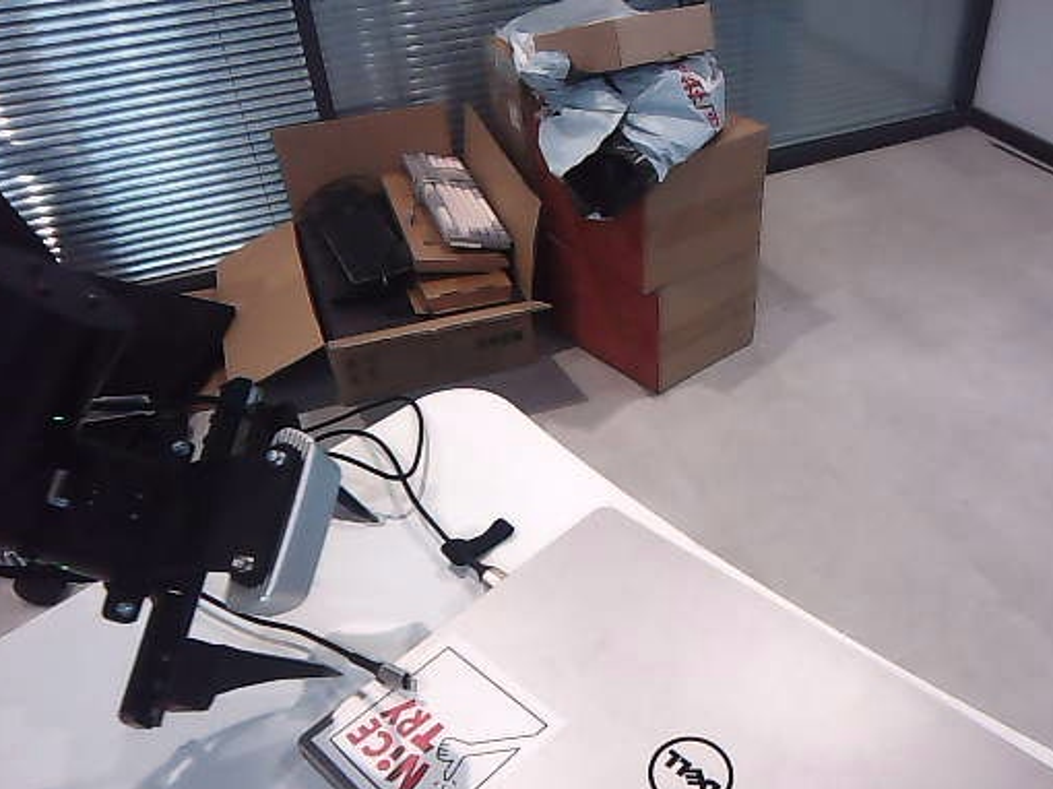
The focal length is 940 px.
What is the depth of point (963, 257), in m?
2.22
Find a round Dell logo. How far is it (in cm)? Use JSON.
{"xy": [690, 773], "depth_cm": 44.5}
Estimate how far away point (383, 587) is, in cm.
56.4
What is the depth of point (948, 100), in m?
2.75
